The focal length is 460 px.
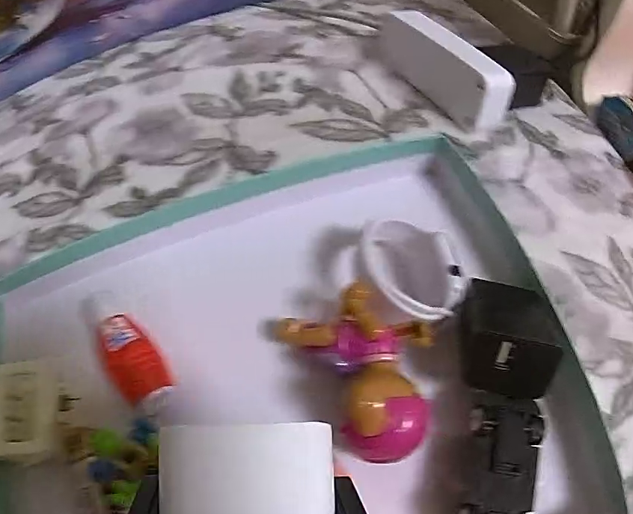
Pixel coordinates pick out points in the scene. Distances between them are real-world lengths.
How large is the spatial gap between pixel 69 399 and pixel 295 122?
231 mm

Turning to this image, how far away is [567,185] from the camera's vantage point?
286mm

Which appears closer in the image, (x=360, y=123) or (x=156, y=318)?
(x=156, y=318)

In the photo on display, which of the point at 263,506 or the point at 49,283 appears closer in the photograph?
the point at 263,506

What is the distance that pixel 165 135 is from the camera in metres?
0.32

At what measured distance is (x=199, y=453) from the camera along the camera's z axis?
0.09 metres

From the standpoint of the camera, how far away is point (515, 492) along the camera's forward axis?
0.531 ft

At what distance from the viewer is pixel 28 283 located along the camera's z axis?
0.778 ft

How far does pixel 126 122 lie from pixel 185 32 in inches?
5.51

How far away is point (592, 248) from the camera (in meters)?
0.26

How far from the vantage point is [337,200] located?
273 millimetres

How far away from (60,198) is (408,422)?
275 millimetres

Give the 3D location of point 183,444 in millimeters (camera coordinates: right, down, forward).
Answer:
(-29, 41, 92)

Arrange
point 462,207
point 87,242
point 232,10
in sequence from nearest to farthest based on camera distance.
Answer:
point 87,242 → point 462,207 → point 232,10

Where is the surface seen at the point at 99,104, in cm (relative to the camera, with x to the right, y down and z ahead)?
(-17.5, -14.1, 35.0)

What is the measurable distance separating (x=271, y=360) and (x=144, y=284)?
0.09 meters

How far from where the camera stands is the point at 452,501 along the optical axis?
0.18 meters

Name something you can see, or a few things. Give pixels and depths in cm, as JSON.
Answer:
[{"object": "flowered cloth", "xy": [170, 105], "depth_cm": 33.8}, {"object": "teal tray", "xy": [578, 381], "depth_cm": 18.9}, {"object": "white plug adapter", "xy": [246, 512], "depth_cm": 8.4}]
